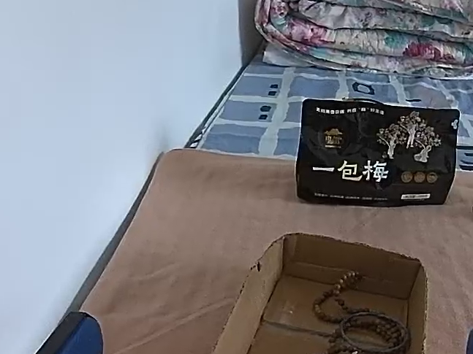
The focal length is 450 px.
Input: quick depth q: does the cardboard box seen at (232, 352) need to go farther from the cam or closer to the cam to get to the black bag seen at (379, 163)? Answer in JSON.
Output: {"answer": "farther"}
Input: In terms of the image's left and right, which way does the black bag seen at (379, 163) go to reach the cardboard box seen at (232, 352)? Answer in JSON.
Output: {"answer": "left"}
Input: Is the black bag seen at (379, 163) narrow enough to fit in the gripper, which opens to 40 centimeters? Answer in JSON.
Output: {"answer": true}
